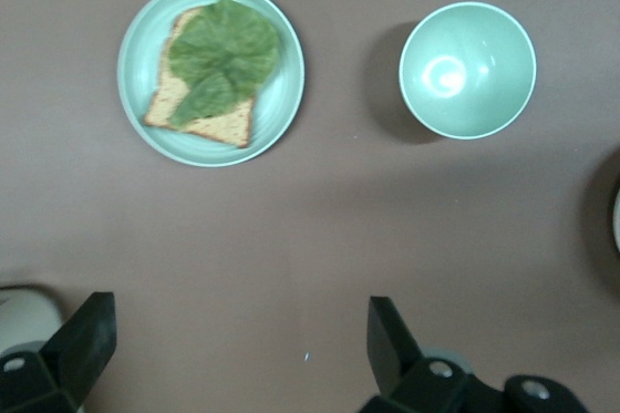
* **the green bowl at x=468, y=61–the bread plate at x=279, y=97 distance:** 20.7 cm
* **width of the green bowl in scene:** 12.9 cm
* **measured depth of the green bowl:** 45.8 cm
